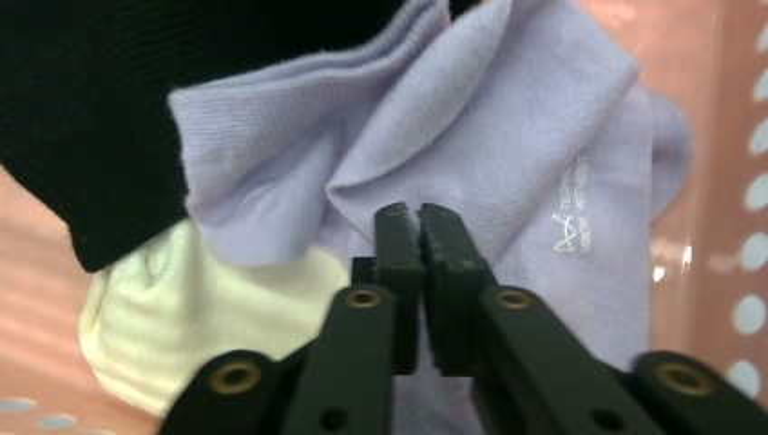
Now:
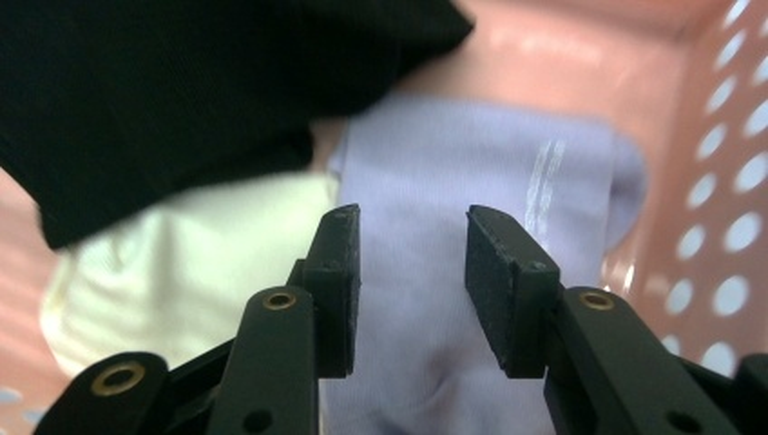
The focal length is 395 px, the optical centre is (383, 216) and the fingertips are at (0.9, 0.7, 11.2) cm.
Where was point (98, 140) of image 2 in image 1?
[123, 158]
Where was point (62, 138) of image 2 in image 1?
[88, 159]
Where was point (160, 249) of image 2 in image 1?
[190, 261]
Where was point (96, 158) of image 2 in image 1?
[122, 176]
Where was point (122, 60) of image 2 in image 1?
[141, 78]
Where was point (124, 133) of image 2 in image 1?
[147, 149]
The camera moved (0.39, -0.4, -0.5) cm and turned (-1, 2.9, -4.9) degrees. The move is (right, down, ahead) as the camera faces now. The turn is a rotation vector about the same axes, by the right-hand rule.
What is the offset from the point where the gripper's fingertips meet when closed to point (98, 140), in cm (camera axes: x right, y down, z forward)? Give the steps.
Same point in image 1: (123, 158)
Lens distortion: small
Without the rotation = (123, 158) rotated by (1, -2.9, 4.9) degrees = (99, 125)
Parallax in y = 125 − 140 = -15 px
Pixels from centre = 125 − 216 = -91 px
Depth = (focal length × move down − pixels from centre × move ahead) ÷ parallax = (395 × (-0.4) − (-91) × (-0.5)) ÷ (-15) = (-158 − 45.5) ÷ (-15) = -203.5 ÷ (-15) = 13.6 cm
Right of the camera = (x − centre x) × depth ÷ focal length = (98 − 383) × 13.6 ÷ 395 = -9.8 cm
Down from the camera = (y − centre y) × depth ÷ focal length = (140 − 216) × 13.6 ÷ 395 = -2.6 cm
From the fingertips = (right, down, depth) − fingertips = (-9.8, -2.6, 13.6) − (0.9, 0.7, 11.2) = (-10.7, -3.3, 2.4) cm
Between the fingers? no
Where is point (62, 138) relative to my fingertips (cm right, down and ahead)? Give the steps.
Same point in image 1: (88, 159)
Lens distortion: small, but there's too little parallax to triangulate reliably
Estimated depth ≈ 13.3 cm
Right of the camera = (x − centre x) × depth ÷ focal length = (62 − 383) × 13.3 ÷ 395 = -10.8 cm
Down from the camera = (y − centre y) × depth ÷ focal length = (138 − 216) × 13.3 ÷ 395 = -2.6 cm
From the fingertips = (right, down, depth) − fingertips = (-10.8, -2.6, 13.3) − (0.9, 0.7, 11.2) = (-11.7, -3.3, 2.1) cm
Between the fingers? no
